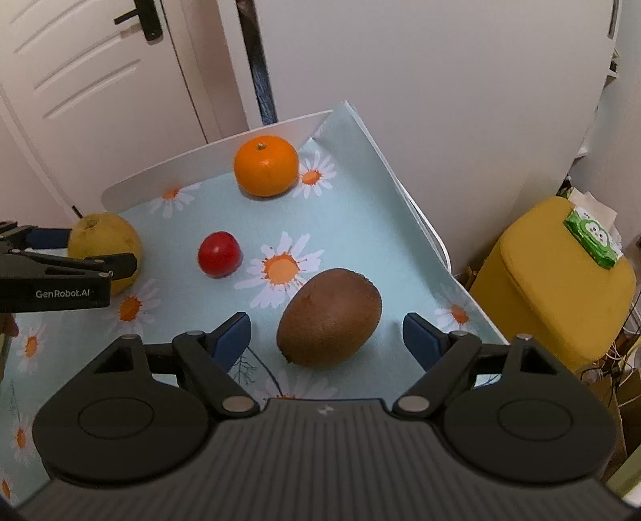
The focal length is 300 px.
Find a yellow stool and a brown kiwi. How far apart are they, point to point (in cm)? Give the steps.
Yellow stool: pixel (557, 281), depth ≈ 52.4 cm
Brown kiwi: pixel (329, 323), depth ≈ 15.6 cm
Gap in the image plane ≈ 52.9 cm
Depth gap = 52.4 - 15.6 = 36.8 cm
Straight-line distance = √(gap in the image plane² + depth gap²) = √(52.9² + 36.8²) = 64.4 cm
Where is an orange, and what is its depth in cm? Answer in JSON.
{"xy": [267, 166], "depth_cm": 24.3}
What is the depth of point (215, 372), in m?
0.068
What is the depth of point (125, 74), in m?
0.779
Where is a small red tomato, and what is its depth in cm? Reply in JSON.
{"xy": [219, 254], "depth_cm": 20.5}
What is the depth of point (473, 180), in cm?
58.7
